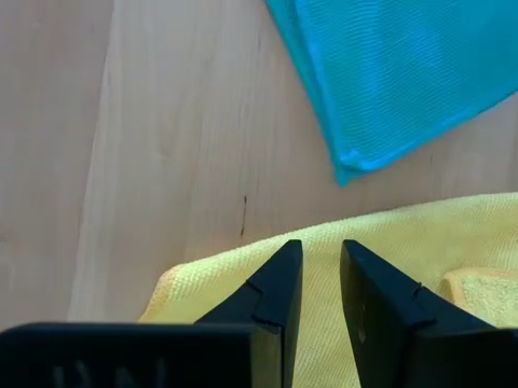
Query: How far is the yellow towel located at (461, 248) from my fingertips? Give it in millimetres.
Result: The gap is 124 mm.
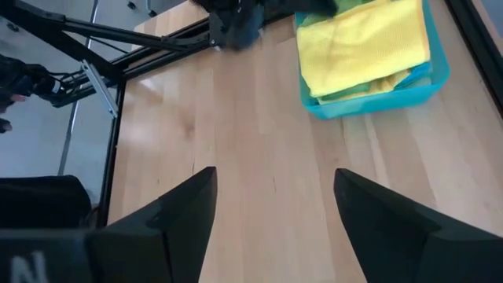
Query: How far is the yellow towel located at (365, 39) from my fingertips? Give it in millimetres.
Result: The gap is 317 mm.
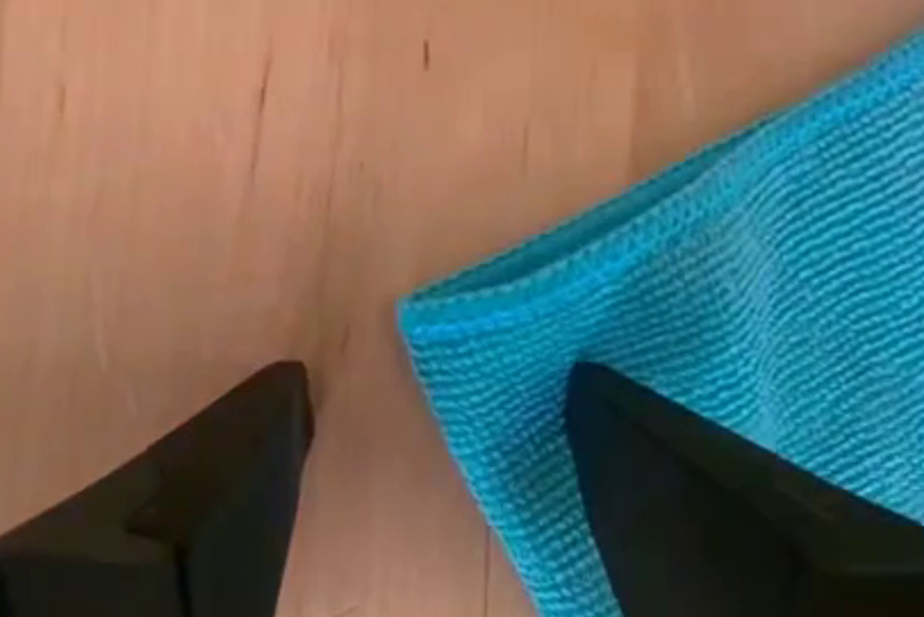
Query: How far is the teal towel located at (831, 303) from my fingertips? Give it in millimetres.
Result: The gap is 62 mm.
